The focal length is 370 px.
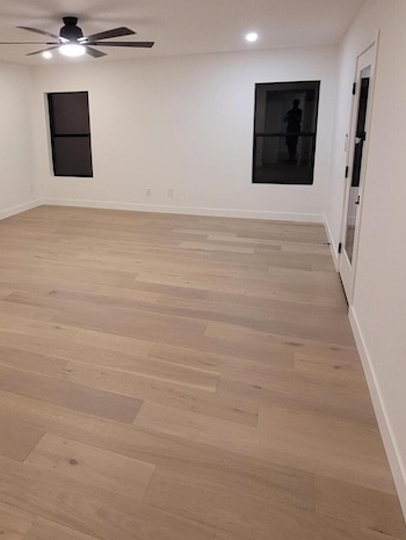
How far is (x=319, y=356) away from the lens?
9.37ft

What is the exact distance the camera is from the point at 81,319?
123 inches

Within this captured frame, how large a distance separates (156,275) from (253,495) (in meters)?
2.43

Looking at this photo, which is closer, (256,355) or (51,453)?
(51,453)

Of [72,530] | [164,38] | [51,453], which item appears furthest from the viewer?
[164,38]

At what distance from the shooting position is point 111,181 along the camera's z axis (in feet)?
20.5

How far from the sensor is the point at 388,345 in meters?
2.22

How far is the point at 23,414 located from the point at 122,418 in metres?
0.57

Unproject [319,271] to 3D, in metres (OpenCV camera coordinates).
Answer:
(1.19, -0.05, 4.23)

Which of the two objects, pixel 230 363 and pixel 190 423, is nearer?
pixel 190 423

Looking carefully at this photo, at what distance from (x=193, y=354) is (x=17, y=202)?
16.3ft

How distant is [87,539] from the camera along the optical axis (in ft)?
5.40

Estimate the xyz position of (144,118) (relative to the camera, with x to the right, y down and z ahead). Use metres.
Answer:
(-0.99, -2.54, 5.73)

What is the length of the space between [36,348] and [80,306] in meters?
0.67

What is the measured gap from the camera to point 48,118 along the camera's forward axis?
6105 millimetres

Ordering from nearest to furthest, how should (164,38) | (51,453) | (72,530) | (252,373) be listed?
(72,530) → (51,453) → (252,373) → (164,38)

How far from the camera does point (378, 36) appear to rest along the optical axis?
2.45m

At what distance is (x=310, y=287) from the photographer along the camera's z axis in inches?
152

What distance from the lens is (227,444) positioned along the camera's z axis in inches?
83.6

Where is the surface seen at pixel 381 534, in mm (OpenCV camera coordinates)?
(667, 1000, 1794)

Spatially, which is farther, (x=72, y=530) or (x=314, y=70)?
(x=314, y=70)

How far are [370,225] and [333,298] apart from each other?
118cm

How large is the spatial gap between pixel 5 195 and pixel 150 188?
2477 mm
